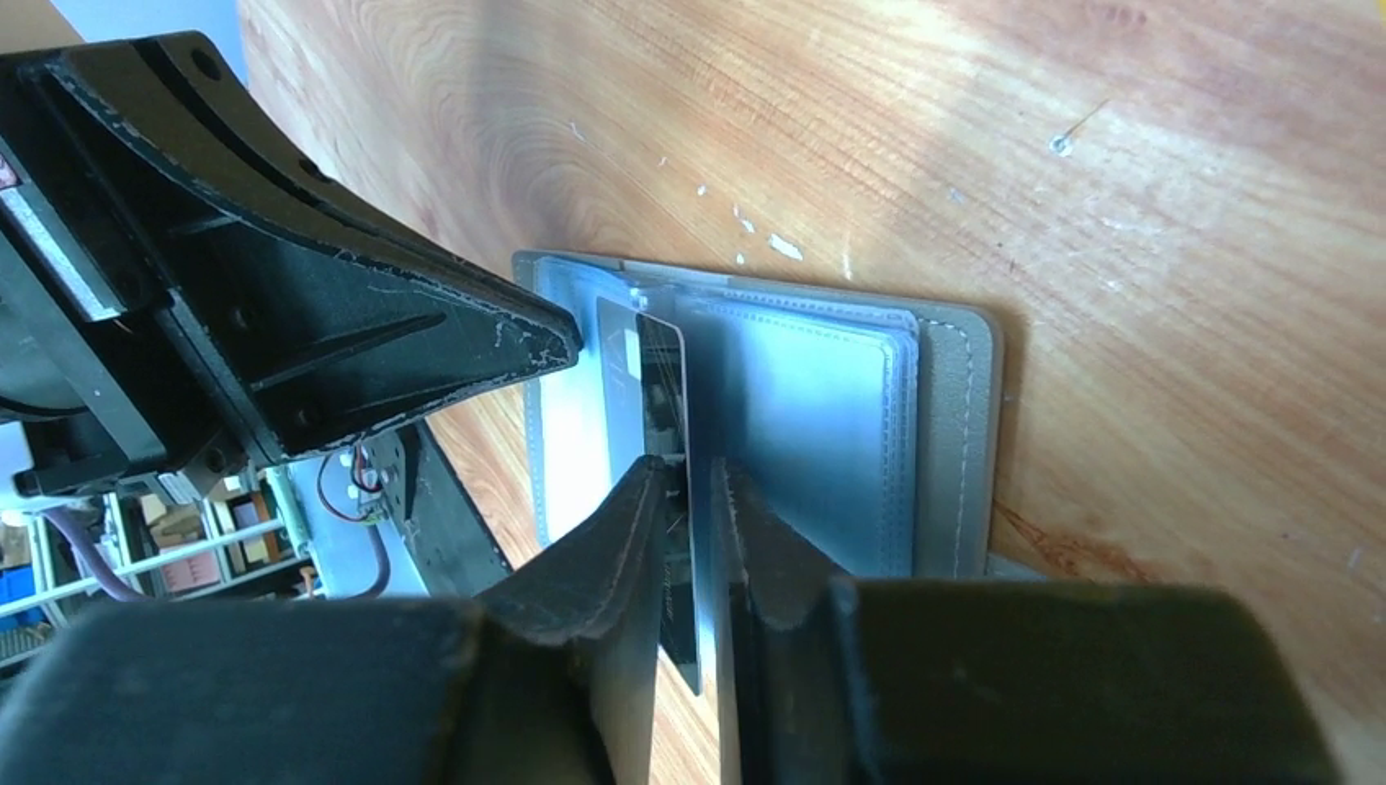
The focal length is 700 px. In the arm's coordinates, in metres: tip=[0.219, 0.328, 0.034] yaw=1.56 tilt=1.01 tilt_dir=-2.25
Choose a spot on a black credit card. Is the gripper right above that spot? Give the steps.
Black credit card: at (662, 380)
Spot straight below the gripper: (739, 446)
Gap right in the image ≈ -0.012 m
Gap up in the image ≈ 0.016 m
Image right, in the arm's axes = (cos(yaw), sin(yaw)) = (cos(1.56), sin(1.56)) = (0.011, 1.000)
Image up, in the arm's axes = (-sin(yaw), cos(yaw)) = (-1.000, 0.011)
Move = gap right × image right + gap up × image up = -0.012 × (0.011, 1.000) + 0.016 × (-1.000, 0.011) = (-0.016, -0.012) m
New position = tip + move = (0.219, 0.328) + (-0.016, -0.012) = (0.203, 0.316) m
Distance to move = √((-0.016)² + (-0.012)²) = 0.02000 m
Lined up (within 0.02 m)? 0.02000 ≥ 0.02, so no
